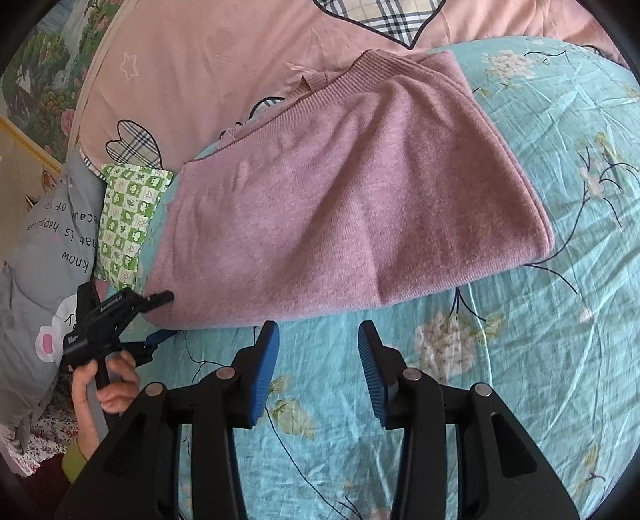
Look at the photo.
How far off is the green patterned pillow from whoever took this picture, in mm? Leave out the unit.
470

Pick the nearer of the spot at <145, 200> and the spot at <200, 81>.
spot at <200, 81>

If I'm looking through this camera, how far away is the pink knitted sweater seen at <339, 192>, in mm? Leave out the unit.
206

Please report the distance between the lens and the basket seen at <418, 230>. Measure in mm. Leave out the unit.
not in frame

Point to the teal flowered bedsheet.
<500, 359>

